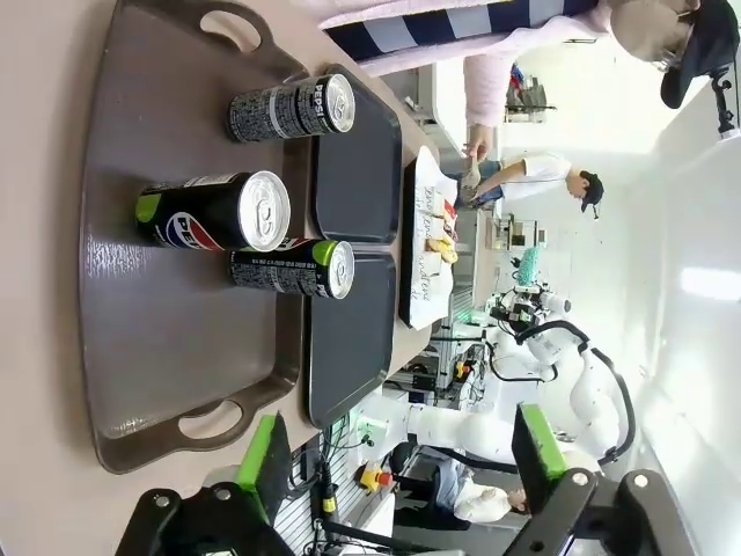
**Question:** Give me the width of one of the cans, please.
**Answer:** Around 5.1 cm across.

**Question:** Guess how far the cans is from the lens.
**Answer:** I'd estimate 26.9 cm.

